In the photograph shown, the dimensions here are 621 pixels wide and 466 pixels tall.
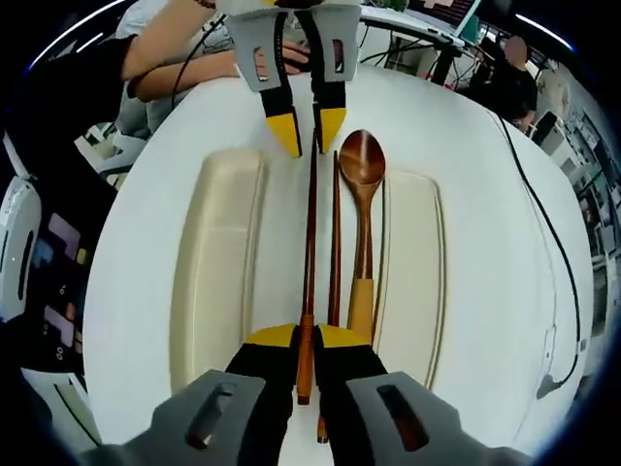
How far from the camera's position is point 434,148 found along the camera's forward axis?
18.0 centimetres

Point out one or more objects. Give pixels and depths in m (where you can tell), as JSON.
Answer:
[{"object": "black cable", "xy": [562, 249]}, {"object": "table", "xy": [505, 320]}, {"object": "wooden spoon", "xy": [363, 215], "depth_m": 0.143}, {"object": "cutlery case", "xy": [215, 262], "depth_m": 0.133}]

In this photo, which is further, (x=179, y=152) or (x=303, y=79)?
(x=303, y=79)

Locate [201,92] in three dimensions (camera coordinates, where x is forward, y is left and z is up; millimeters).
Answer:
(238, 173, 225)

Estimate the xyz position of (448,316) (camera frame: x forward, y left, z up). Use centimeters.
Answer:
(11.6, -10.4, -6.3)

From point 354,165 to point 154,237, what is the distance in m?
0.181

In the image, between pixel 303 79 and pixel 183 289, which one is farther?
pixel 303 79

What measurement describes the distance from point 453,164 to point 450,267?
119mm

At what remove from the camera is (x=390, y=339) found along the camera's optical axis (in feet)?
0.372

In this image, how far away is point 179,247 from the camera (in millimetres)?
127

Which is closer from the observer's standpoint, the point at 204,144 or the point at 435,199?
the point at 435,199

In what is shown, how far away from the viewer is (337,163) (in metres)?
0.166

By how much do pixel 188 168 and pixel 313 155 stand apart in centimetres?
12.3

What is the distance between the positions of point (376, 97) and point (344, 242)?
209 mm

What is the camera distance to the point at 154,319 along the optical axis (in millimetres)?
115

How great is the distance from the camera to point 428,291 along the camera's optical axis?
124mm

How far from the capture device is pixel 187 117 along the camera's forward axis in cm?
20.8

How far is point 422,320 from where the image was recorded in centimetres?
11.7
